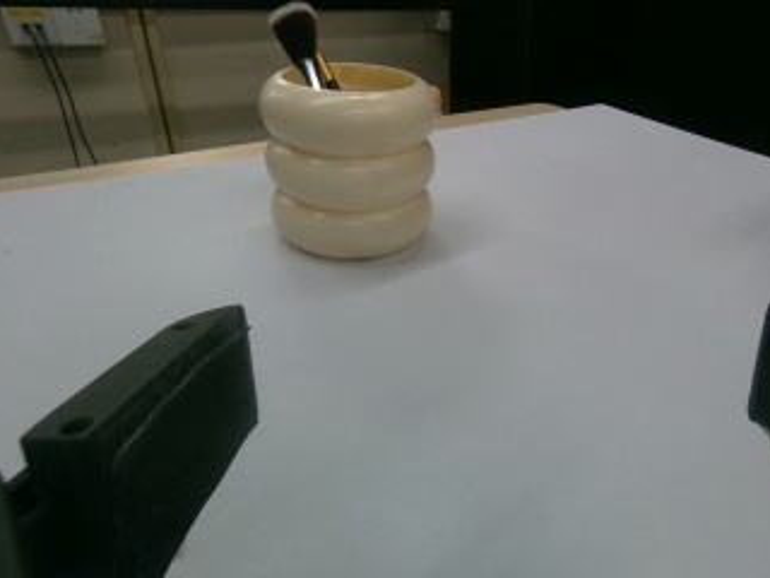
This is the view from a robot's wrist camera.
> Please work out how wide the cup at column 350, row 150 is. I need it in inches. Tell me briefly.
In reality, the cup at column 350, row 150 is 3.8 inches wide.
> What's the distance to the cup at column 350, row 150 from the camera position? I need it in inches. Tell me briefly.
The cup at column 350, row 150 sits 10.9 inches from the camera.
